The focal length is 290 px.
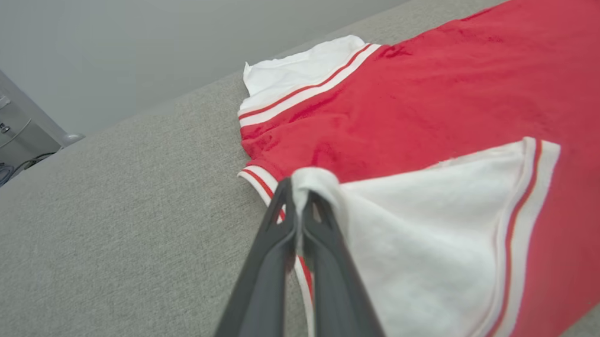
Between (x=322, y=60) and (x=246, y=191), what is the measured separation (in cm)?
17.0

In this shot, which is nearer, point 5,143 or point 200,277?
point 200,277

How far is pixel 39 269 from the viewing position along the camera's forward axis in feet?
0.70

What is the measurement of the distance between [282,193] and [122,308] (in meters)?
0.16

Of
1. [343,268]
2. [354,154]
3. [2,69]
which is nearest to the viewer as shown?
[343,268]

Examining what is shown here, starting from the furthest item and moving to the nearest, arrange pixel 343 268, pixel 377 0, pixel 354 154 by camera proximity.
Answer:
pixel 377 0 → pixel 354 154 → pixel 343 268

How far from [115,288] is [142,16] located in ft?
1.49

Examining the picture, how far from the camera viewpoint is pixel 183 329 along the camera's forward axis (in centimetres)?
16.7

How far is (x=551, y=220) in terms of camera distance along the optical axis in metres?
0.16

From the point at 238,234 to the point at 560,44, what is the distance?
32.7 cm

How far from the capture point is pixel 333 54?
304mm

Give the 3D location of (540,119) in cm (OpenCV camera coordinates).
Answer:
(17.3, -3.6, 20.9)

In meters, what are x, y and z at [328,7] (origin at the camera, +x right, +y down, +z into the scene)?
(0.056, -0.319, 0.568)

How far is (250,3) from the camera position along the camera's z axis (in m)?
0.51

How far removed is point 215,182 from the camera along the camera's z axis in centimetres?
23.1

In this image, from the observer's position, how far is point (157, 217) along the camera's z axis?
22.0 centimetres

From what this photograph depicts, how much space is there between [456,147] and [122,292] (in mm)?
252

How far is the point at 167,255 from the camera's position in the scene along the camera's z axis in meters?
0.20

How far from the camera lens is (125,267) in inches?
7.83

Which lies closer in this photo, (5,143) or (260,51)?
(260,51)

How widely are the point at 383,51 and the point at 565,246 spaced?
0.21 meters

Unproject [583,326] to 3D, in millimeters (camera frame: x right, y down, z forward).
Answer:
(139, 77, 139)
